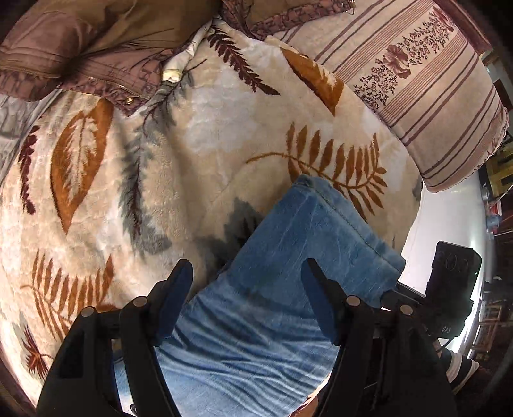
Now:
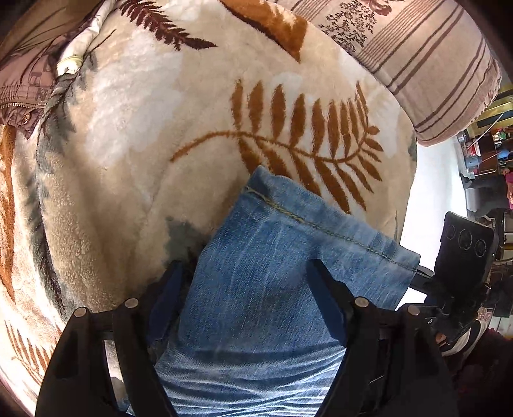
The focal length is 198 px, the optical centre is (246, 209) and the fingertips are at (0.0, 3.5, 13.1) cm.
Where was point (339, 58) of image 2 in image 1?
[362, 115]
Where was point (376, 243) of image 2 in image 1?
[371, 239]
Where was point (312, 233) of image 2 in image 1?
[332, 215]
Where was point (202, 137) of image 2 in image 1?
[267, 153]
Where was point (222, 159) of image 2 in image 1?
[277, 169]
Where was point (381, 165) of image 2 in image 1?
[384, 196]
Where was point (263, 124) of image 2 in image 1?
[304, 154]
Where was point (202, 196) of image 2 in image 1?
[261, 188]
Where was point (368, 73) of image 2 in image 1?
[385, 127]
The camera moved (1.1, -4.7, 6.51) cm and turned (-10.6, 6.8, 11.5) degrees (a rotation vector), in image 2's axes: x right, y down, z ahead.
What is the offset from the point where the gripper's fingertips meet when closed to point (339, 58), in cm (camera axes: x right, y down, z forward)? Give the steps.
Match in image 1: (362, 115)
Lens distortion: too large to triangulate
Depth by eye ≈ 14.1 cm
Right of the camera ≈ 9.5 cm
Down from the camera ≈ -15.4 cm
Offset = (right, down, depth) - fingertips = (9.5, -15.4, 14.1) - (0.0, 3.5, 13.1) = (9.5, -18.9, 1.0) cm
Between the fingers? no
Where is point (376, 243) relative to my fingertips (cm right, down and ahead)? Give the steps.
Match in image 1: (371, 239)
Lens distortion: too large to triangulate
Depth by eye ≈ 11.1 cm
Right of the camera ≈ 8.8 cm
Down from the camera ≈ 2.3 cm
Offset = (right, down, depth) - fingertips = (8.8, 2.3, 11.1) - (0.0, 3.5, 13.1) = (8.8, -1.2, -2.0) cm
Between the fingers? no
